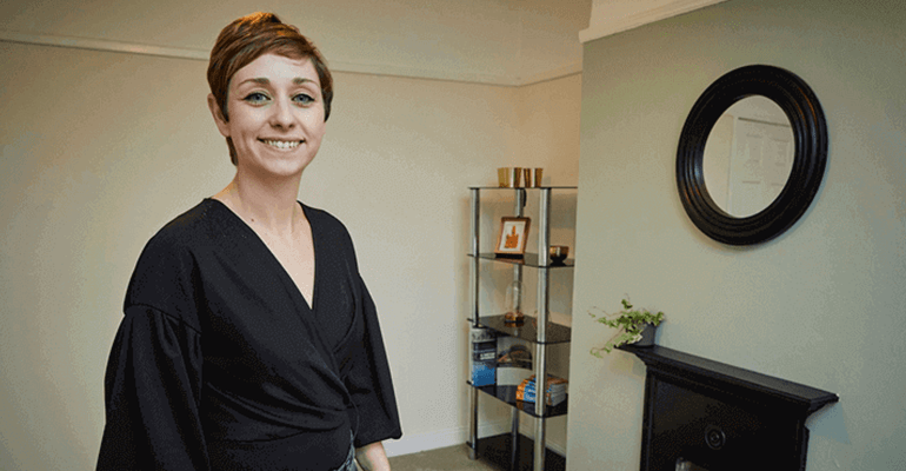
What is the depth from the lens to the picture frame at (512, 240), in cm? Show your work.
Edges: (516, 216), (509, 257)
True span across the view ≈ 22.5 cm
Span in pixels = √((516 - 509)² + (257 - 216)²) = 42 px
Focal length ≈ 630 px
Depth = focal length · true span / span in pixels = 630 · 22.5 / 42 = 337.5 cm
